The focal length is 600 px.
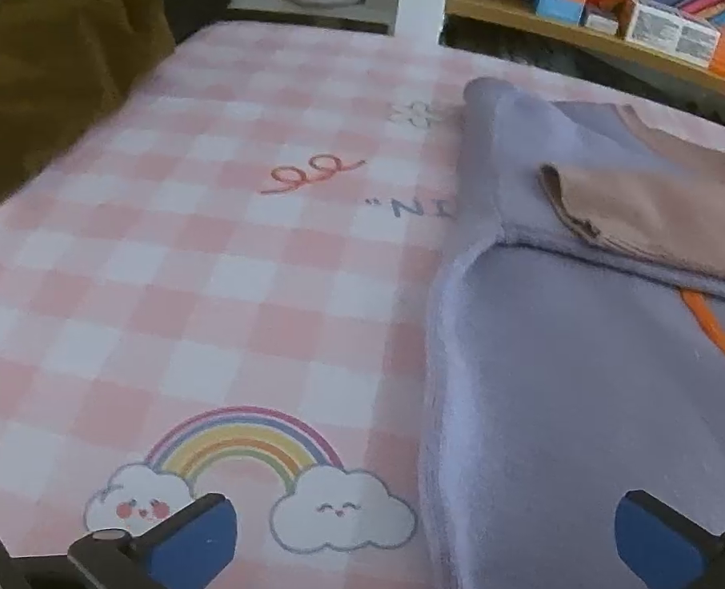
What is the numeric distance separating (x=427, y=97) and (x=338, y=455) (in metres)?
0.294

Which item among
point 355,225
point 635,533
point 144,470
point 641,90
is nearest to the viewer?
point 635,533

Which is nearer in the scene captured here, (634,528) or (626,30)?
(634,528)

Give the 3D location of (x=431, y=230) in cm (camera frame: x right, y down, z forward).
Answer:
(3.3, -3.2, 29.0)

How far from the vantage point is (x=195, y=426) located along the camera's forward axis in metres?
0.197

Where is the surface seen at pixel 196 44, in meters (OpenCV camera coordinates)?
(-0.144, -0.213, 0.464)

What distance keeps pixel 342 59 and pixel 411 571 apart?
39.4cm

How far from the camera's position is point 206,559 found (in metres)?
0.113

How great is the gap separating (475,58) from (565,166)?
0.726 ft

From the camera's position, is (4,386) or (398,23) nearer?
(4,386)

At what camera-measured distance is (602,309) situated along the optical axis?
245mm

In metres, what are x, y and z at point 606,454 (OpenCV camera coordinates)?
(0.083, 0.054, 0.187)

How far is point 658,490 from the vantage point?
177 mm

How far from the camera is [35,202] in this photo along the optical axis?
11.29 inches

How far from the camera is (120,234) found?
0.886 feet

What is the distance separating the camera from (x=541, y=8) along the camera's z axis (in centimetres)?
48.2

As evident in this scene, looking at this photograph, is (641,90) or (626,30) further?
(641,90)

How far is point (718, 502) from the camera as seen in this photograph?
0.569 feet

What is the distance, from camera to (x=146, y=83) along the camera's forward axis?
40.0 cm

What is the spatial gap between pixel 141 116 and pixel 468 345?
0.886 ft

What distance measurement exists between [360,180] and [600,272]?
13.4cm

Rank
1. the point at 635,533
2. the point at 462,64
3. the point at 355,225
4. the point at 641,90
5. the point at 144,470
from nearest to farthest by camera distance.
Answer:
1. the point at 635,533
2. the point at 144,470
3. the point at 355,225
4. the point at 462,64
5. the point at 641,90

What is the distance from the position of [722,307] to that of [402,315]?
161mm
